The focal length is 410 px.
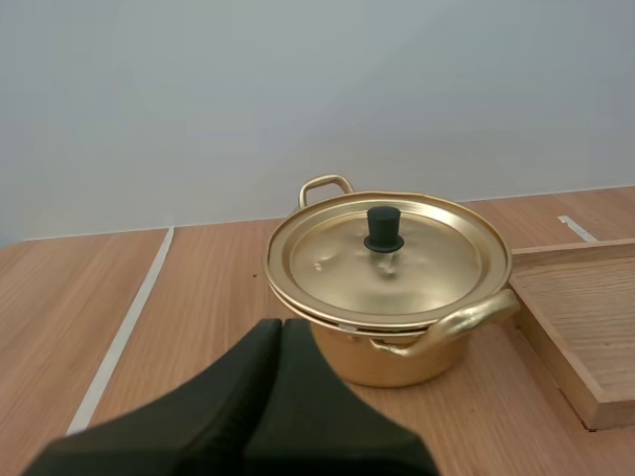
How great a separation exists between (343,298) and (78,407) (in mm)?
196

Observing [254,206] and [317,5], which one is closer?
[317,5]

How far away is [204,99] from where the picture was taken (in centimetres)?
42.3

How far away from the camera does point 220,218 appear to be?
0.495 meters

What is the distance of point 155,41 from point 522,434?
44.2 centimetres

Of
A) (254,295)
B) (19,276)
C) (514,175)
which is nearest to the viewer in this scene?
(254,295)

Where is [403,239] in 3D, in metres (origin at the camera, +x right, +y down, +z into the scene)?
(0.061, 0.001, 0.289)

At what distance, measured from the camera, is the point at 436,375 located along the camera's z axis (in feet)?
0.885

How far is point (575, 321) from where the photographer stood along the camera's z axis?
0.299m

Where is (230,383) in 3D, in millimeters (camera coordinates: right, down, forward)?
(-17, 28, 79)

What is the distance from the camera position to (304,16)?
388 mm

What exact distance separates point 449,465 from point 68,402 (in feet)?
0.828

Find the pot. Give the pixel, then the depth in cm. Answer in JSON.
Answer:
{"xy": [393, 346], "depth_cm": 22.6}

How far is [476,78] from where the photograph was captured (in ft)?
1.399

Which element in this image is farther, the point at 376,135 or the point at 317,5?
the point at 376,135

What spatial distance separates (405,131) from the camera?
0.452 meters

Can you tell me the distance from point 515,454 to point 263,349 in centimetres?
20.3

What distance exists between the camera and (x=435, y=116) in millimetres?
445
